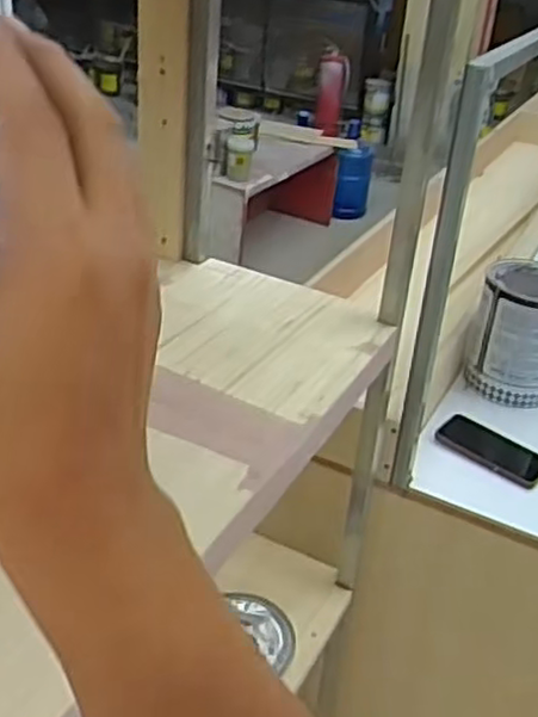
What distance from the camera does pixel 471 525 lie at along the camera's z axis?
3.767 feet

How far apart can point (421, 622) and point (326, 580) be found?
0.200 metres

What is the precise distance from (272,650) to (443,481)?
40.7 centimetres

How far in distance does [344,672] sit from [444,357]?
55.1 centimetres

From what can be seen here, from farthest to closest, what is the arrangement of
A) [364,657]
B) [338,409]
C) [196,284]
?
1. [364,657]
2. [196,284]
3. [338,409]

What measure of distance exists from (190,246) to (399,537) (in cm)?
52.9

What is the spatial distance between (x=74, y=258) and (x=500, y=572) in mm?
1050

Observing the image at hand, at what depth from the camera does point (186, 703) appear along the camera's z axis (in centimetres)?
25.3

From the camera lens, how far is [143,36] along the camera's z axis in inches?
36.84

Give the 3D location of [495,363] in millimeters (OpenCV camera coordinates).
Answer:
(373, 8, 1341)

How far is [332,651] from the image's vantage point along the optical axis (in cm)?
134.0

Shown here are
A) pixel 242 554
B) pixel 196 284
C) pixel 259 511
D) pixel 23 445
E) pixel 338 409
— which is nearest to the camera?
pixel 23 445

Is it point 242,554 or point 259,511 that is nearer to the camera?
point 259,511

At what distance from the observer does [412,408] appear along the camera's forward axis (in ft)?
3.624

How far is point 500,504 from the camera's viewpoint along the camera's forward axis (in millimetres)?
1225

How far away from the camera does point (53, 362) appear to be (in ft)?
0.746

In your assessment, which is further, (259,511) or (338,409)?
(338,409)

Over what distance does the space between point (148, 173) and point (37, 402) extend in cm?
81.9

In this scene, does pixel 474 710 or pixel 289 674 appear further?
pixel 474 710

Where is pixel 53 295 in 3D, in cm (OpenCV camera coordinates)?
(-5.8, -1.7, 22.4)

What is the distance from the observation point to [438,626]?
124.6cm

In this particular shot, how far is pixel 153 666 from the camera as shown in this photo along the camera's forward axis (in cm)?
24.7

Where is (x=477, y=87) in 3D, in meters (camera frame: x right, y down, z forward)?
(0.231, -0.300, 0.889)
